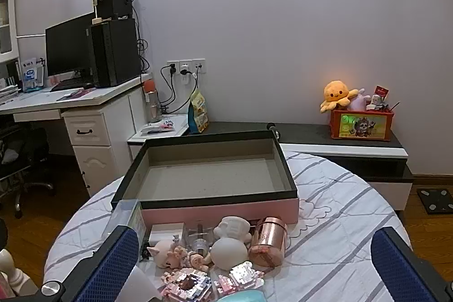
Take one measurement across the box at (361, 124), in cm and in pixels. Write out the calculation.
Actual size ~ 14.7 cm
Opposite edges: (361, 111), (361, 140)
Apparent size = 140 - 111 = 29 px
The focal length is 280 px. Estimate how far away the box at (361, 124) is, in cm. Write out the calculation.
Distance = focal length * actual size / apparent size = 280 * 14.7 / 29 = 141.9 cm
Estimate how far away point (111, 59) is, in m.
1.31
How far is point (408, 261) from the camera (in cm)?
7.9
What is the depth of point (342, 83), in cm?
135.7
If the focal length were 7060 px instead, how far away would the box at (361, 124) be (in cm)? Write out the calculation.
Distance = focal length * actual size / apparent size = 7060 * 14.7 / 29 = 3578.7 cm
